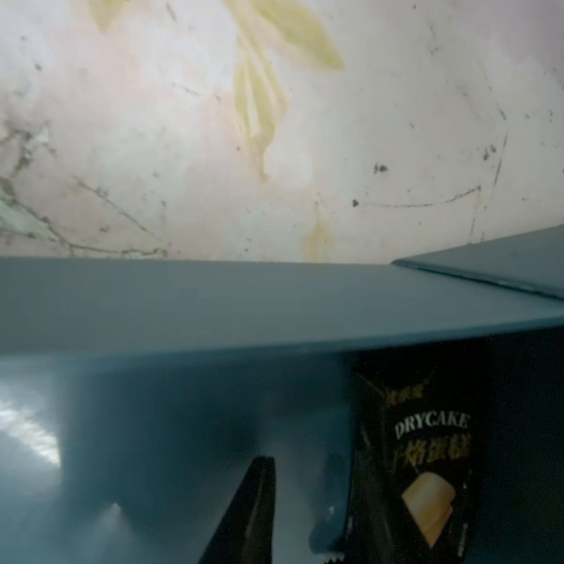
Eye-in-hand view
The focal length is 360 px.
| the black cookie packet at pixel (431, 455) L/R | right |
